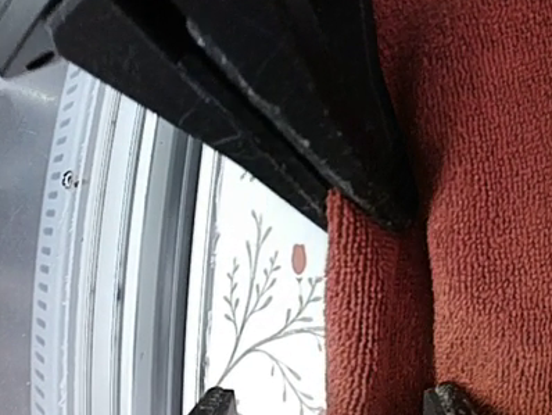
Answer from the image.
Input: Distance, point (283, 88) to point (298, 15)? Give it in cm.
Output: About 1.2 cm.
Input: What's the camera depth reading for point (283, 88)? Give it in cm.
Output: Close to 7.5 cm.
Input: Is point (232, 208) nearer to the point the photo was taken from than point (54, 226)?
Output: yes
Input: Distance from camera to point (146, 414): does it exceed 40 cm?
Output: no
